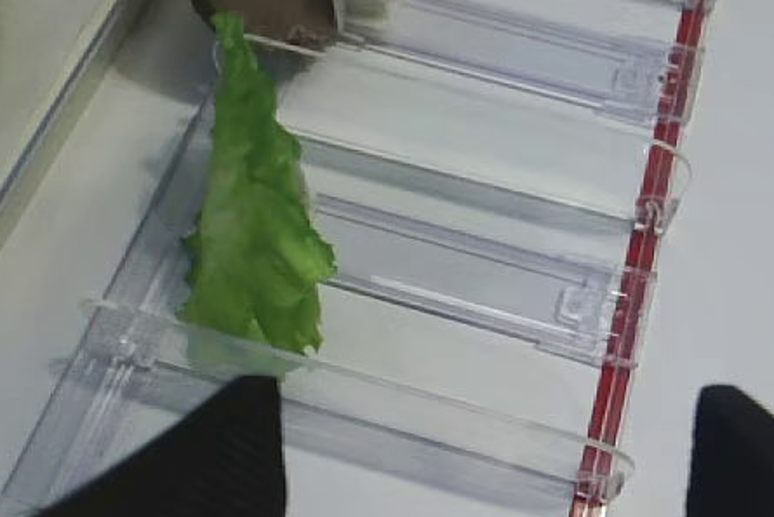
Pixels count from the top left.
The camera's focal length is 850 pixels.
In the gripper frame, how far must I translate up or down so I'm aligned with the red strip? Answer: I'd say 11.9cm down.
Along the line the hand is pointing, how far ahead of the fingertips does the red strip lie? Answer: The red strip is 12.9cm ahead.
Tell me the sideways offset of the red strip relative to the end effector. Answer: Looks like 3.1cm to the right.
